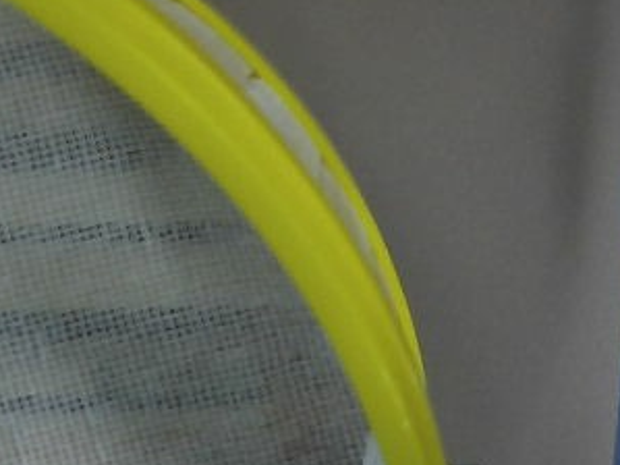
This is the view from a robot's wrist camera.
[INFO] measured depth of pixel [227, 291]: 15 centimeters.
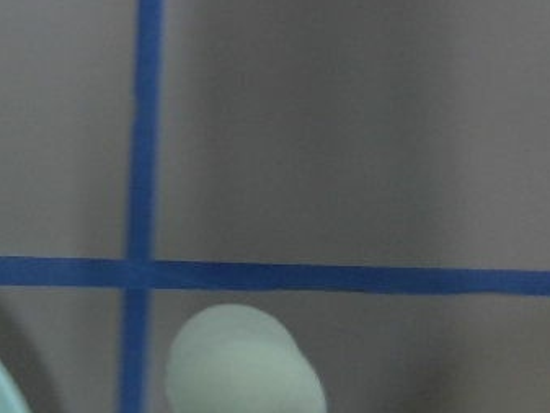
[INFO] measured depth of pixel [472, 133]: 31 centimeters.
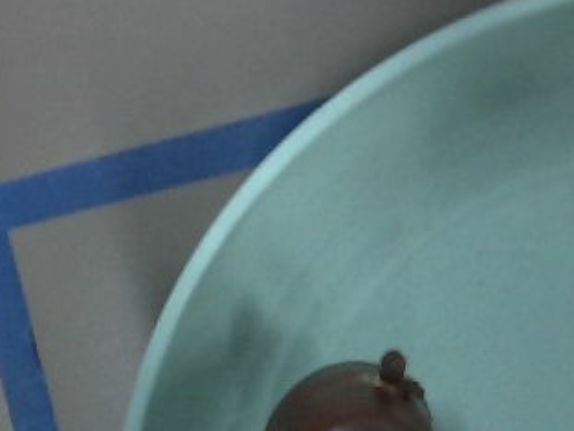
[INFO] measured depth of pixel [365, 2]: 17 centimeters.
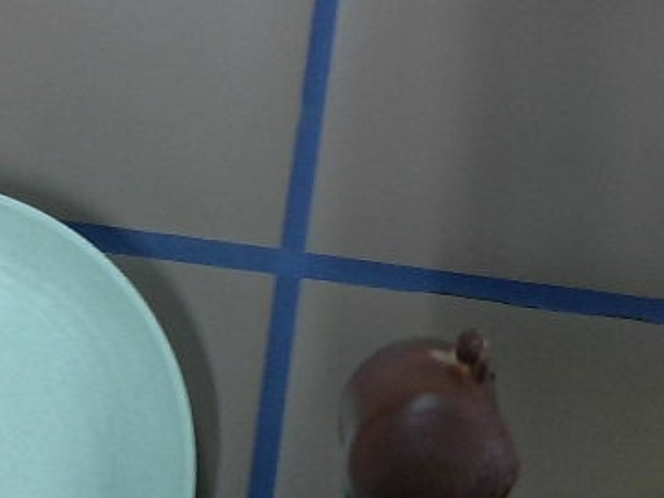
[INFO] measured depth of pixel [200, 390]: 32 centimeters.
